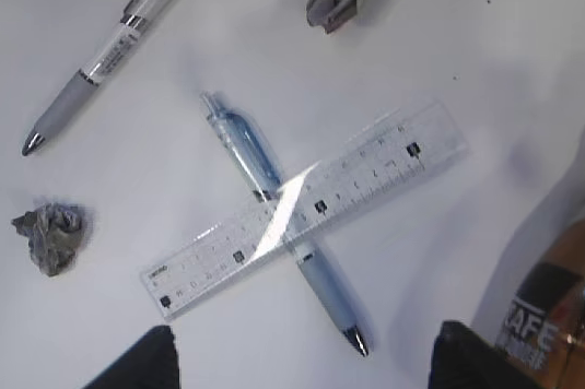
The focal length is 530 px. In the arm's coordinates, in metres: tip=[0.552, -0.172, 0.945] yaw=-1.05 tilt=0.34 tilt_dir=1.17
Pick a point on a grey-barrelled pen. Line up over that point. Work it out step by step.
Grey-barrelled pen: at (69, 104)
Going straight down, the gripper lands at: (357, 230)
Gap right in the image ≈ -0.148 m
Gap up in the image ≈ 0.062 m
Image right, in the arm's axes = (cos(yaw), sin(yaw)) = (cos(-1.05), sin(-1.05)) = (0.498, -0.867)
Image up, in the arm's axes = (-sin(yaw), cos(yaw)) = (0.867, 0.498)
Move = gap right × image right + gap up × image up = -0.148 × (0.498, -0.867) + 0.062 × (0.867, 0.498) = (-0.020, 0.159) m
Target = tip + move = (0.552, -0.172) + (-0.020, 0.159) = (0.532, -0.013) m
Distance to move = √((-0.020)² + 0.159²) = 0.160 m
Lined up before moving (within 0.02 m)? 0.160 ≥ 0.02, so no
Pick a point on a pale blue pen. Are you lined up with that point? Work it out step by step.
Pale blue pen: at (236, 137)
Going straight down, the gripper lands at: (357, 230)
Gap right in the image ≈ -0.059 m
Gap up in the image ≈ 0.045 m
Image right, in the arm's axes = (cos(yaw), sin(yaw)) = (cos(-1.05), sin(-1.05)) = (0.498, -0.867)
Image up, in the arm's axes = (-sin(yaw), cos(yaw)) = (0.867, 0.498)
Move = gap right × image right + gap up × image up = -0.059 × (0.498, -0.867) + 0.045 × (0.867, 0.498) = (0.010, 0.074) m
Target = tip + move = (0.552, -0.172) + (0.010, 0.074) = (0.562, -0.098) m
Distance to move = √(0.010² + 0.074²) = 0.075 m
Lined up (within 0.02 m)? 0.075 ≥ 0.02, so no
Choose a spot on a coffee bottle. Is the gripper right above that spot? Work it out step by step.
Coffee bottle: at (577, 329)
Going straight down, the gripper lands at: (357, 230)
Gap right in the image ≈ 0.085 m
Gap up in the image ≈ -0.025 m
Image right, in the arm's axes = (cos(yaw), sin(yaw)) = (cos(-1.05), sin(-1.05)) = (0.498, -0.867)
Image up, in the arm's axes = (-sin(yaw), cos(yaw)) = (0.867, 0.498)
Move = gap right × image right + gap up × image up = 0.085 × (0.498, -0.867) + (-0.025) × (0.867, 0.498) = (0.021, -0.086) m
Target = tip + move = (0.552, -0.172) + (0.021, -0.086) = (0.573, -0.258) m
Distance to move = √(0.021² + (-0.086)²) = 0.089 m
Lined up (within 0.02 m)? 0.089 ≥ 0.02, so no
